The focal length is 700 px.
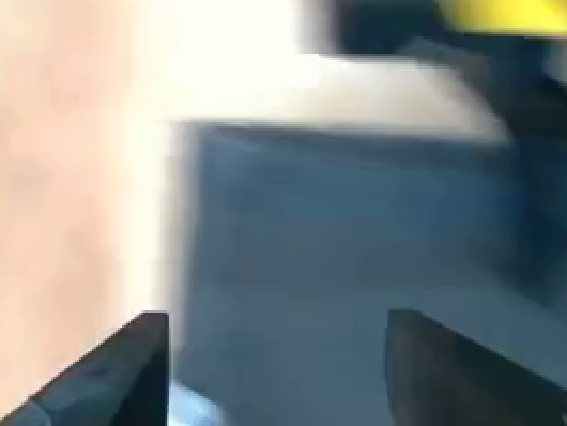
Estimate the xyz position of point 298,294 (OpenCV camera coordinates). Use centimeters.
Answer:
(0.4, 2.7, 23.1)

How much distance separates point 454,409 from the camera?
0.273 feet

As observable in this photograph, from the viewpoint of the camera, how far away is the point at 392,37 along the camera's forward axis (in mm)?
173

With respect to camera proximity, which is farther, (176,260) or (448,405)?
(176,260)

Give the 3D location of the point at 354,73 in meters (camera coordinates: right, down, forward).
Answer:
(0.027, -0.054, 0.279)

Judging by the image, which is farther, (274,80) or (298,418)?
(274,80)

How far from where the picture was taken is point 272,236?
0.788ft

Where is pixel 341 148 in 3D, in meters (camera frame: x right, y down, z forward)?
(0.020, -0.023, 0.261)

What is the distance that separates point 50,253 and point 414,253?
0.406ft

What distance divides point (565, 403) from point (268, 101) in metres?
0.206

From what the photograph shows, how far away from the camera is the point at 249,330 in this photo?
22.3 cm

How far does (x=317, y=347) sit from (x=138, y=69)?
13.1cm

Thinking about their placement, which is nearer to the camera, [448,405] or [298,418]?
[448,405]

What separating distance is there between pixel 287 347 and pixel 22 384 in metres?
0.084

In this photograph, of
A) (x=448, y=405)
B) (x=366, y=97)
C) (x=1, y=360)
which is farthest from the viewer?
(x=366, y=97)

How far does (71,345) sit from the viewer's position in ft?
0.704

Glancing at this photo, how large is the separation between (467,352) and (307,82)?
0.198 meters

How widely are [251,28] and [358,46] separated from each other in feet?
0.398

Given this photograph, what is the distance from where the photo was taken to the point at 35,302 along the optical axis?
0.220 m

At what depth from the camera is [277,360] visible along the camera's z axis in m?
0.219

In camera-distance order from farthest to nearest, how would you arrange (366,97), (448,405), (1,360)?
(366,97), (1,360), (448,405)

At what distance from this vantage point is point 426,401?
0.299ft

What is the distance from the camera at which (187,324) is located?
22.2 cm
